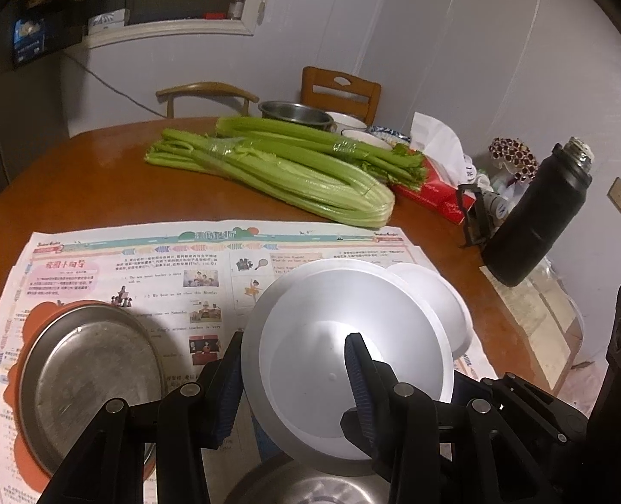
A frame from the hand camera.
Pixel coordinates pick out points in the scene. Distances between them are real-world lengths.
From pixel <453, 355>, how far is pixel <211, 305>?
218 millimeters
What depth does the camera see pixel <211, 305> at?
225 millimeters
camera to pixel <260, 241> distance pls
298 millimeters
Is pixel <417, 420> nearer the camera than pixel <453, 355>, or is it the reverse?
pixel <417, 420>
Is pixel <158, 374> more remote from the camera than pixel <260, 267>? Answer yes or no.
no
